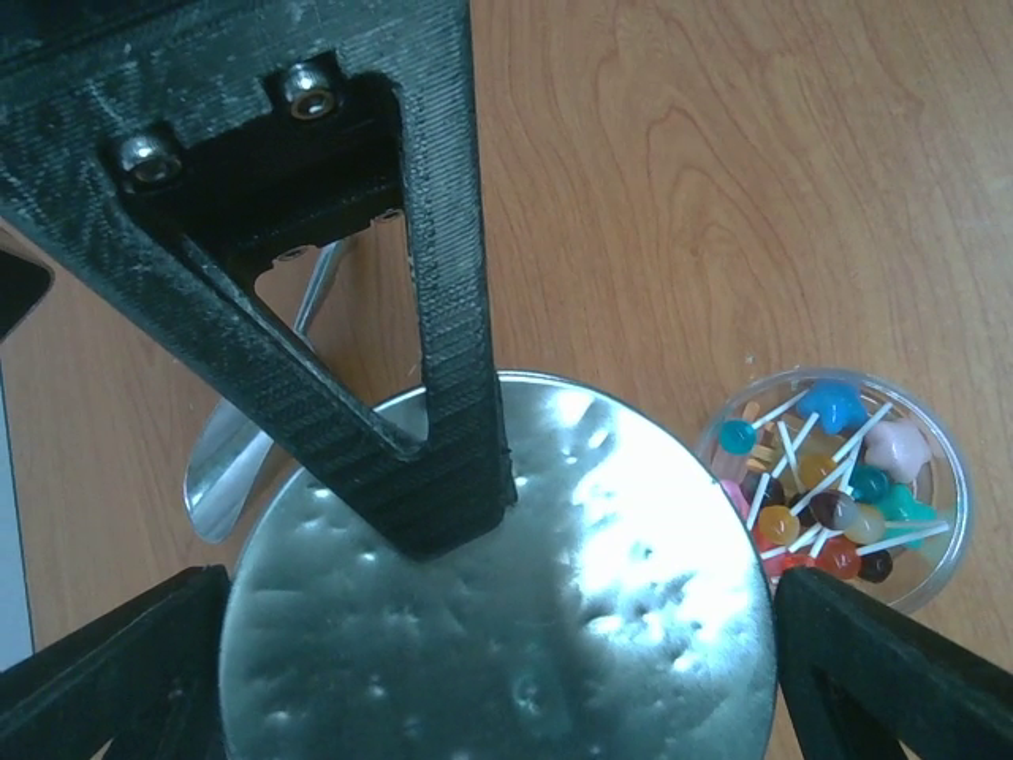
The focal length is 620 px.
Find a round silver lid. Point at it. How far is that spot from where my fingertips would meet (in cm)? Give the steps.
Where the fingertips would meet: pixel (505, 606), depth ≈ 9.5 cm
Round silver lid: pixel (599, 629), depth ≈ 9.0 cm
Forward = object depth − fingertip depth = 9.0 − 9.5 = -0.5 cm
Right of the fingertips ≈ 1.4 cm
Down from the fingertips ≈ 0.1 cm
Total distance = √(forward² + right² + down²) = √((-0.5)² + 1.4² + 0.1²) = 1.5 cm
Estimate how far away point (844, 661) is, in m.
0.076
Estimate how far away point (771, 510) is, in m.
0.226
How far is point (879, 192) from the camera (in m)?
0.242
